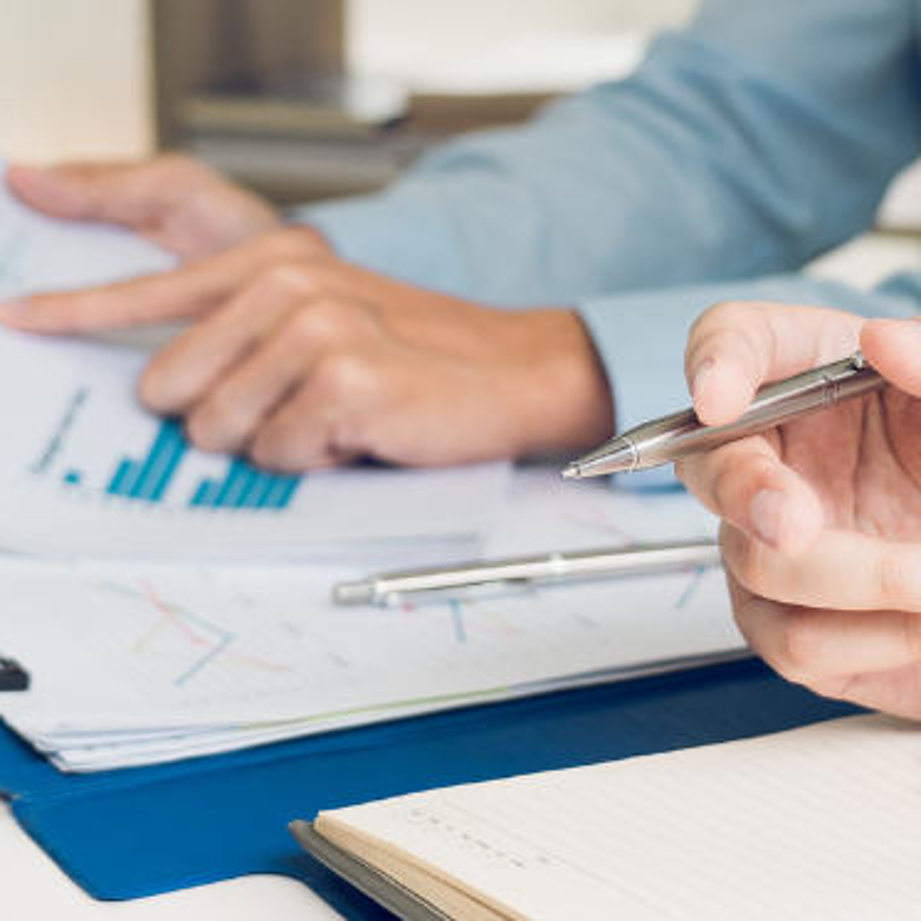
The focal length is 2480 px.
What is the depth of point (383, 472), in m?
0.78
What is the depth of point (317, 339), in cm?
77.5
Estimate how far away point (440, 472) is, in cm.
78.0
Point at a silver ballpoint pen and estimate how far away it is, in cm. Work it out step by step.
Location: (524, 571)
Opposite edges: (332, 593), (722, 549)
Size in the image = sqrt((722 - 332)^2 + (593 - 549)^2) = 392 px
Physical size ≈ 10.8 cm
Depth = focal length * physical size / size in the image = 2480 * 10.8 / 392 = 68.3 cm
